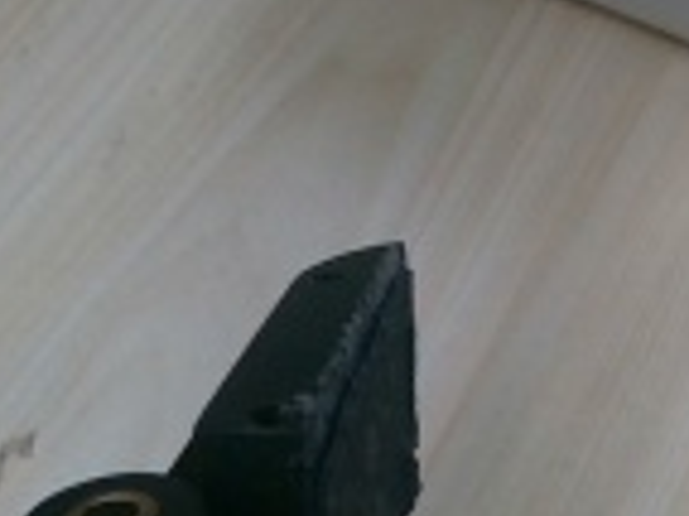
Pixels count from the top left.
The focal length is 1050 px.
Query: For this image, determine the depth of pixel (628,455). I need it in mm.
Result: About 205 mm
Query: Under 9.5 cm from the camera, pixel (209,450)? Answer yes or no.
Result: Yes
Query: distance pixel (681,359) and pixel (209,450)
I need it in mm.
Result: About 157 mm
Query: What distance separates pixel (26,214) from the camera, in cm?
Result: About 24.5 cm
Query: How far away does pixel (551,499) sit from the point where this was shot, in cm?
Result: About 20.5 cm
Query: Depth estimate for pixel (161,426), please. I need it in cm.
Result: About 22.3 cm
